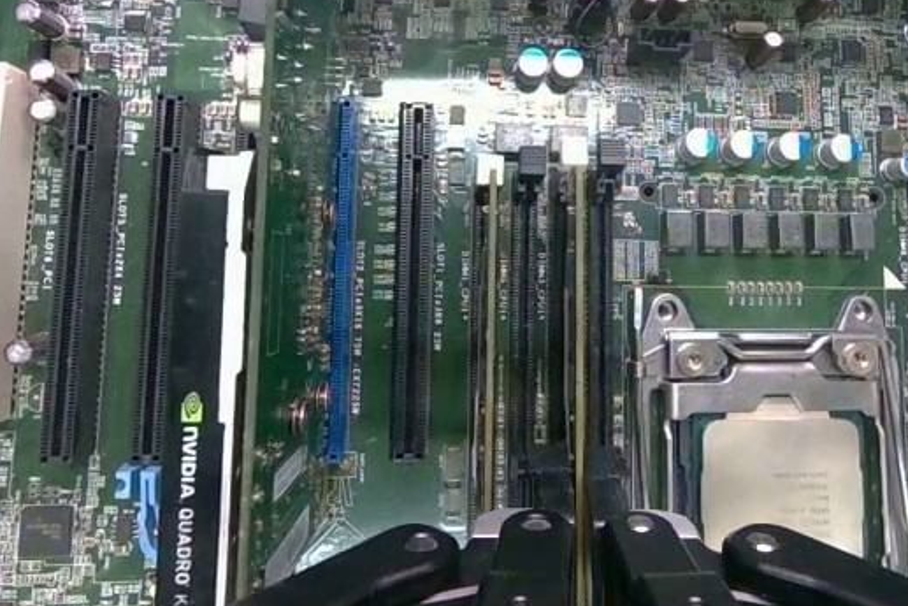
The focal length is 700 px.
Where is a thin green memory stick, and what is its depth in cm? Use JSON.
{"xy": [582, 357], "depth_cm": 16.8}
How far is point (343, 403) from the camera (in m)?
0.17
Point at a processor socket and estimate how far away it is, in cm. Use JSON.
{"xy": [782, 455], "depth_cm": 18.0}
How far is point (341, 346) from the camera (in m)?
0.17
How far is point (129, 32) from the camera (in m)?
0.18
